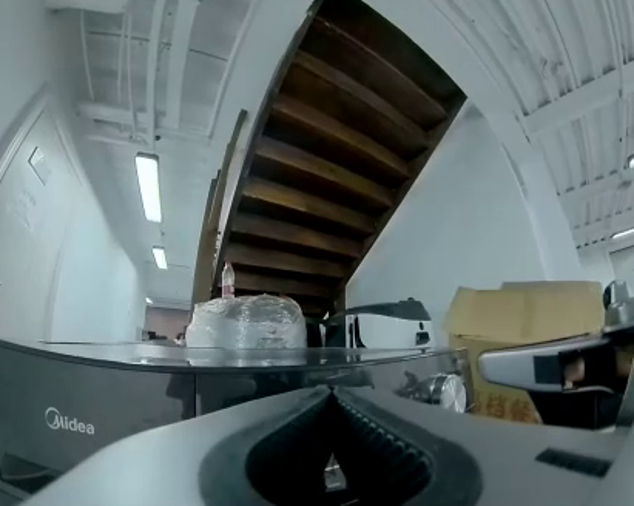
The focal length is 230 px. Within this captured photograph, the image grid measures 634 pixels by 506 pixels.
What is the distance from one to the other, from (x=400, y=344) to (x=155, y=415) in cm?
122.6

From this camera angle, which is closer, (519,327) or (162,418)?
(162,418)

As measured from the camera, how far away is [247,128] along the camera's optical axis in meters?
1.54

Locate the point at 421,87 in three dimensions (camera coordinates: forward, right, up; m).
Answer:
(1.402, 0.726, 1.199)

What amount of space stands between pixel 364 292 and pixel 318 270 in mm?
492

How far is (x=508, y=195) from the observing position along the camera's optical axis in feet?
3.91

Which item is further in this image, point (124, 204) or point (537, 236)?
point (124, 204)

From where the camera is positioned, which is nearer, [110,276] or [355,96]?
[355,96]

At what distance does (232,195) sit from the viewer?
4.745 feet

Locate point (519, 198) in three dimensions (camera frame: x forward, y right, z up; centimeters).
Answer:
(113.0, 121.5, 36.0)

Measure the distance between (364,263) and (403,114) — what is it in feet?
4.31

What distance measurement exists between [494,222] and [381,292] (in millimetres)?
1060

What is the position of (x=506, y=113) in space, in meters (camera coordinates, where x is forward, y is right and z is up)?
(1.320, 1.396, 1.087)

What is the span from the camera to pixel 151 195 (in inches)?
81.24

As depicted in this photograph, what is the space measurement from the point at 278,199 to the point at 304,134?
0.45 metres

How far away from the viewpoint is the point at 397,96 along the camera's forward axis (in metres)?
1.40

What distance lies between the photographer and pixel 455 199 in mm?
1501

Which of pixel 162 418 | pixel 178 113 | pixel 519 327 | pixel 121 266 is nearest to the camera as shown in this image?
pixel 162 418

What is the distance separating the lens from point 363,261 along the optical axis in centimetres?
223.1

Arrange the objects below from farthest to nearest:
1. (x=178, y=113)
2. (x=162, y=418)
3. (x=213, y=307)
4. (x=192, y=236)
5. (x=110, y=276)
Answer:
1. (x=192, y=236)
2. (x=110, y=276)
3. (x=178, y=113)
4. (x=213, y=307)
5. (x=162, y=418)

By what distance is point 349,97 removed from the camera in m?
1.30

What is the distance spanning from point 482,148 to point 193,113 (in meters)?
2.13

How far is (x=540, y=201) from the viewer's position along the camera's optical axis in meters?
1.55
